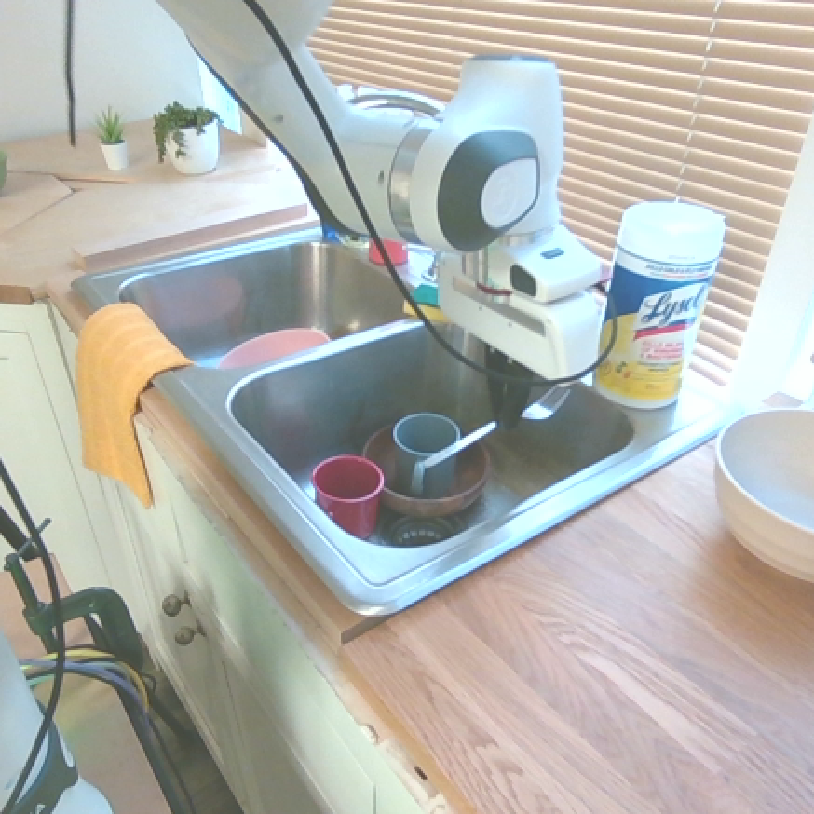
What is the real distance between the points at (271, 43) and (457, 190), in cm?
17.3
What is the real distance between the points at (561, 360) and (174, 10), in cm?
38.8
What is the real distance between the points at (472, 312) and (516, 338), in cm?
7.0
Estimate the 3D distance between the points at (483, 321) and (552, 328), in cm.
10.6
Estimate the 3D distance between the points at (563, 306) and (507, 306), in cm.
7.7
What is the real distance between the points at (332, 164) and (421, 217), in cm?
9.1
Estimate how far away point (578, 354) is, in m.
0.62
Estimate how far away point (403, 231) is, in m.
0.56
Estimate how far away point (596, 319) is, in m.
0.61
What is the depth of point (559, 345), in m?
0.61
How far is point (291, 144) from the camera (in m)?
0.54
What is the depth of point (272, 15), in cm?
36.2
